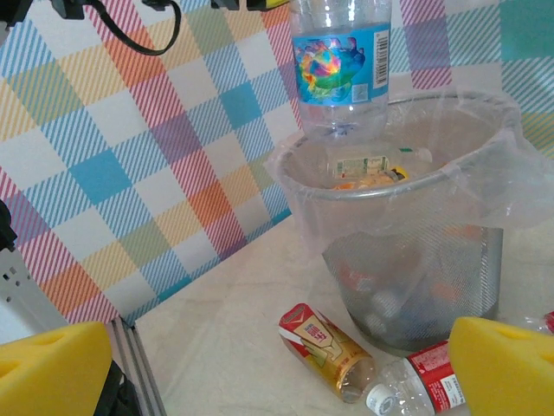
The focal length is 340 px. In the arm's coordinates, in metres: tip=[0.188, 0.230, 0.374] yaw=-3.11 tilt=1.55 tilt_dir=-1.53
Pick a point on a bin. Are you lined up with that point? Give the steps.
Bin: at (407, 185)
Spot straight below the gripper: below the picture
Offset right in the picture ≈ 0.096 m
Offset up in the picture ≈ 0.215 m
Picture right, in the arm's axes = (cos(yaw), sin(yaw)) = (cos(-3.11), sin(-3.11)) = (-1.000, -0.032)
Picture up, in the arm's axes = (-sin(yaw), cos(yaw)) = (0.032, -1.000)
Move = offset right · picture right + offset up · picture up = 0.096 · (-1.000, -0.032) + 0.215 · (0.032, -1.000) = (-0.089, -0.218) m
Goal = tip + move = (0.188, 0.230) + (-0.089, -0.218) = (0.099, 0.012) m
Length of the move = √((-0.089)² + (-0.218)²) = 0.235 m
Lined up (within 0.02 m)? 0.235 ≥ 0.02, so no
